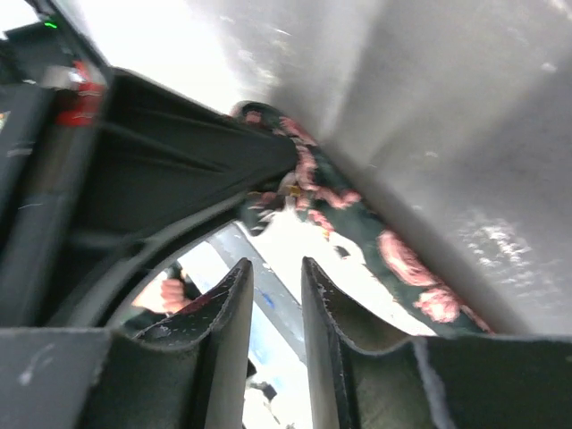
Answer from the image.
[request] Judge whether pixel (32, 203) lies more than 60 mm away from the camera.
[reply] yes
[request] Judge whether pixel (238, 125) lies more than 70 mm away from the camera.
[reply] yes
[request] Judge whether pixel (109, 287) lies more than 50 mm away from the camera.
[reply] yes
